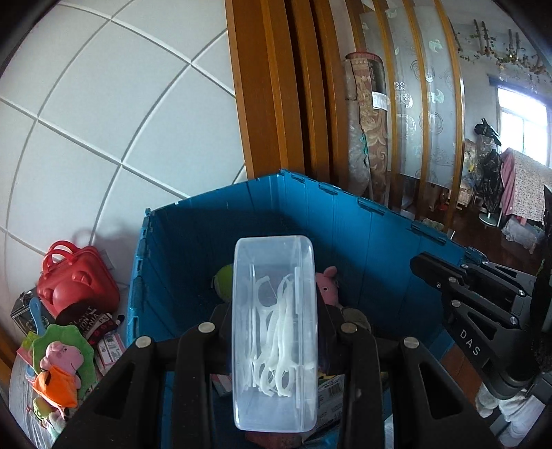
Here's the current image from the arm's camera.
The image puts the spot at pixel 316,168 at a depth of 831 mm.
The image puts the spot at pixel 295,124 at a depth of 689 mm.
The direct distance between the spot at pixel 188,302 and the spot at pixel 316,168 works out to 685 mm.
The camera is separated from the spot at pixel 116,125 by 470 mm.
In this image, the depth of the spot at pixel 188,302 is roughly 444 mm.
